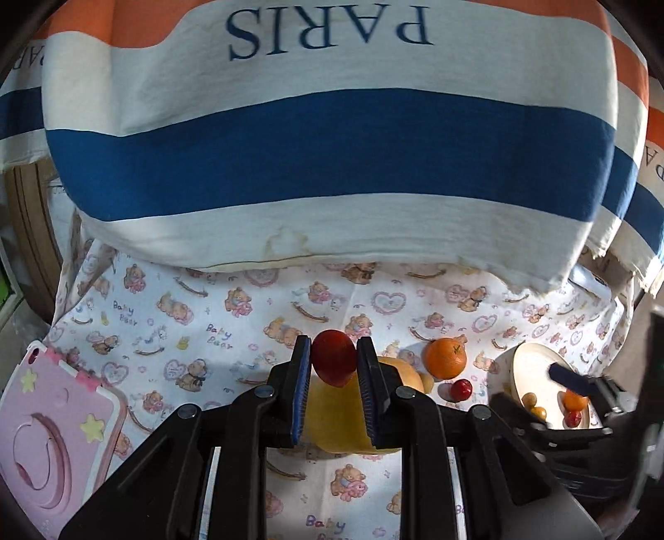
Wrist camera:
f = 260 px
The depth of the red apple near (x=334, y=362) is 11.6cm.
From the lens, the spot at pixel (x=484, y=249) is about 13.7cm away.
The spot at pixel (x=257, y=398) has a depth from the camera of 7.1cm.
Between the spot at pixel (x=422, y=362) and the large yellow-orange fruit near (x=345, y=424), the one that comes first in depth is the large yellow-orange fruit near (x=345, y=424).
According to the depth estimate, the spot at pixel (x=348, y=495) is 14.7cm from the camera.
